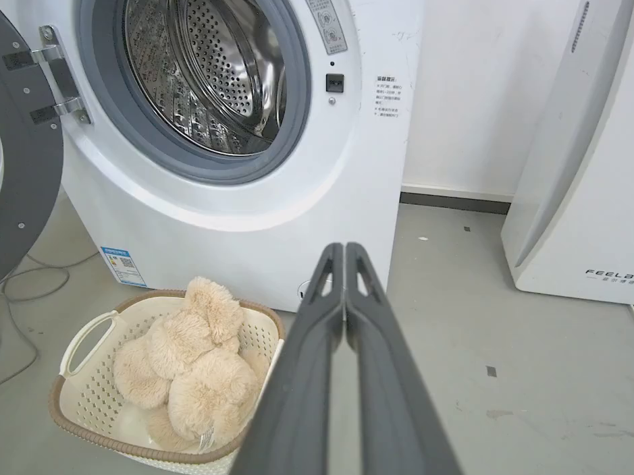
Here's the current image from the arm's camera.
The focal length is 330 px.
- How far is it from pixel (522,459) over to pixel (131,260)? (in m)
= 0.800
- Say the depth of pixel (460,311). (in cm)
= 71.4
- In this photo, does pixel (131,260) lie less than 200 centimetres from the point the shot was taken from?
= yes
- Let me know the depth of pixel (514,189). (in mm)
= 922
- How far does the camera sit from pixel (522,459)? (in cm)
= 48.2
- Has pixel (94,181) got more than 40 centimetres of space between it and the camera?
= yes
